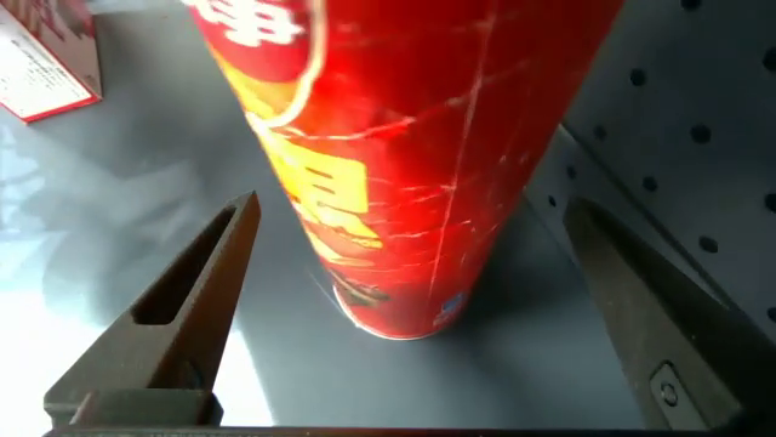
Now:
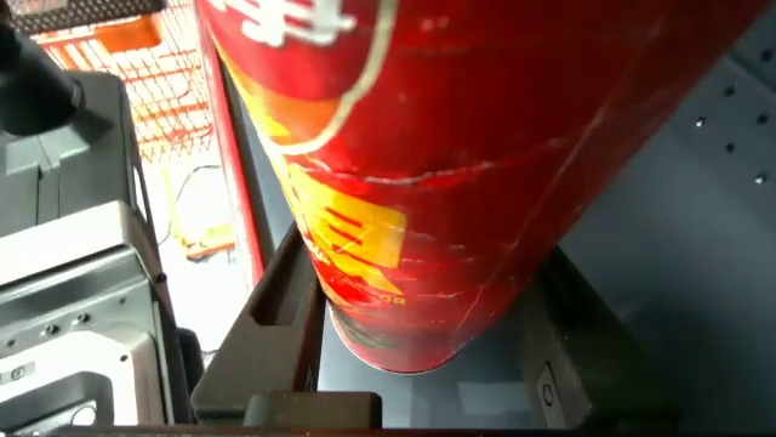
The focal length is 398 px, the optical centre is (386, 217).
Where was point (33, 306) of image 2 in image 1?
out of view
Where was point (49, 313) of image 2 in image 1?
out of view
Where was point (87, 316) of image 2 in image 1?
out of view
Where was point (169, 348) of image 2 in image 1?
out of view
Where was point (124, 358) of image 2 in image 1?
out of view
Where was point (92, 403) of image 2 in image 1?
out of view
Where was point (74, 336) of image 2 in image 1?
out of view
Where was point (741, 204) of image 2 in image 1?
[574, 274]
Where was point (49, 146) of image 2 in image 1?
out of view
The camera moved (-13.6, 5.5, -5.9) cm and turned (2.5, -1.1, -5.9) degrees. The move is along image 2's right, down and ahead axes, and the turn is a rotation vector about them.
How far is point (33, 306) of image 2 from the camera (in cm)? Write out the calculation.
Match in image 1: out of view, so can't triangulate
Estimated depth ≈ 33.9 cm
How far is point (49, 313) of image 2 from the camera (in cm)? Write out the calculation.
Match in image 1: out of view, so can't triangulate
Estimated depth ≈ 34.5 cm
